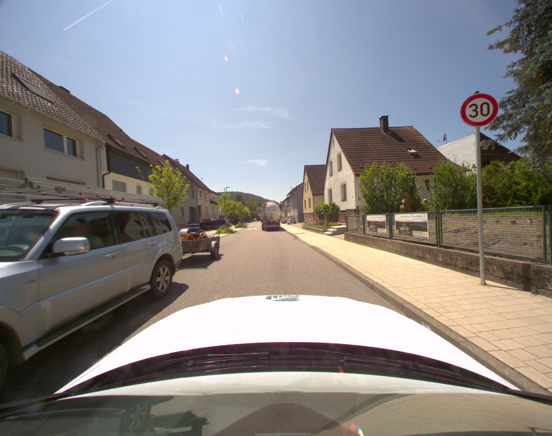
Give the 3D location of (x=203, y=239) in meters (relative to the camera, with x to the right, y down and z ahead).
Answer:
(-2.79, 0.81, 7.53)

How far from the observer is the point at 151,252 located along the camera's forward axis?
3.83m

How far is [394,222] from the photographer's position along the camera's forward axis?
698 centimetres

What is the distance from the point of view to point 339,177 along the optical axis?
18336 mm

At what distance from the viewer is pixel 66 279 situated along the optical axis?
88.3 inches

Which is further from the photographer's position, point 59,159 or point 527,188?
point 59,159

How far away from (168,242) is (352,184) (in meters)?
14.2

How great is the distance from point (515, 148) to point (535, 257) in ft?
16.4

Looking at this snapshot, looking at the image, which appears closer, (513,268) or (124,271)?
(124,271)

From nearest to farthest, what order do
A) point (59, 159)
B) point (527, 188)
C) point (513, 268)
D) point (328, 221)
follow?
point (513, 268) < point (527, 188) < point (59, 159) < point (328, 221)

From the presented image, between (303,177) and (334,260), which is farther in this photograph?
(303,177)

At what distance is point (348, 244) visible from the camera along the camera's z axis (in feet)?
31.7

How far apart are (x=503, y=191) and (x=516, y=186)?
0.55 meters

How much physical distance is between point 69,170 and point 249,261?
1265 cm

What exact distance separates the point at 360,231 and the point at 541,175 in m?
7.61

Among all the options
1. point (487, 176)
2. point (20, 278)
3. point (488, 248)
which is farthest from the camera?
point (487, 176)

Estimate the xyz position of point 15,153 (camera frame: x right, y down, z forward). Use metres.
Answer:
(-12.06, -2.86, 9.41)

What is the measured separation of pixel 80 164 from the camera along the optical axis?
41.6 ft

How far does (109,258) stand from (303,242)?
34.8 ft

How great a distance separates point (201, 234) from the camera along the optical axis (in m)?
9.03

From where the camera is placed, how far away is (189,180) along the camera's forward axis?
107 ft

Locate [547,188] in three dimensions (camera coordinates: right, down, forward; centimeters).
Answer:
(1155, -121, 892)

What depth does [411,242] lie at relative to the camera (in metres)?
6.23
